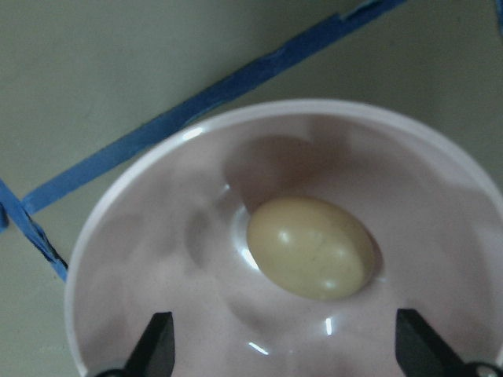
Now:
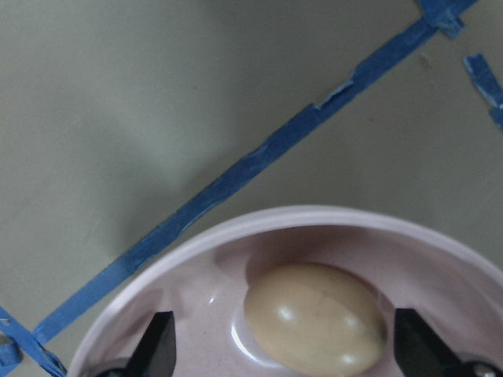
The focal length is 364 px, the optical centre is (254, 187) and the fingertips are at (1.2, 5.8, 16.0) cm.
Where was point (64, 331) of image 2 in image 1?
[52, 205]
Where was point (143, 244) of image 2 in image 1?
[143, 131]
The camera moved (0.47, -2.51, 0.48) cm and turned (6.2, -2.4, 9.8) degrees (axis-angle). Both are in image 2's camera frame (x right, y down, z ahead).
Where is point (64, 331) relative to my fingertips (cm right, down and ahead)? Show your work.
In image 1: (52, 205)
Lens distortion: small
Without the rotation = (52, 205) rotated by (-6.2, 2.4, -9.8) degrees = (78, 277)
Parallax in y = 277 - 331 = -54 px
Pixels from centre = 277 - 187 = 90 px
Depth = (focal length × move down - pixels from centre × move ahead) / parallax = (364 × (-2.51) - 90 × 0.48) / (-54) = (-913.64 - 43.2) / (-54) = -956.84 / (-54) = 17.7 cm
Right of the camera = (x - centre x) × depth / focal length = (64 - 254) × 17.7 / 364 = -9.2 cm
Down from the camera = (y - centre y) × depth / focal length = (331 - 187) × 17.7 / 364 = 7.0 cm
Offset = (right, down, depth) - fingertips = (-9.2, 7.0, 17.7) - (1.2, 5.8, 16.0) = (-10.4, 1.2, 1.7) cm
Is that point where the fingertips would close? no
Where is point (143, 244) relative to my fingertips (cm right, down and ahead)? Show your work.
In image 1: (143, 131)
Lens distortion: small
Without the rotation = (143, 131) rotated by (-6.2, 2.4, -9.8) degrees = (156, 189)
Parallax in y = 189 - 244 = -55 px
Pixels from centre = 189 - 187 = 2 px
Depth = (focal length × move down - pixels from centre × move ahead) / parallax = (364 × (-2.51) - 2 × 0.48) / (-55) = (-913.64 - 0.96) / (-55) = -914.6 / (-55) = 16.6 cm
Right of the camera = (x - centre x) × depth / focal length = (143 - 254) × 16.6 / 364 = -5.1 cm
Down from the camera = (y - centre y) × depth / focal length = (244 - 187) × 16.6 / 364 = 2.6 cm
Offset = (right, down, depth) - fingertips = (-5.1, 2.6, 16.6) - (1.2, 5.8, 16.0) = (-6.3, -3.2, 0.6) cm
Is that point where the fingertips would close? no
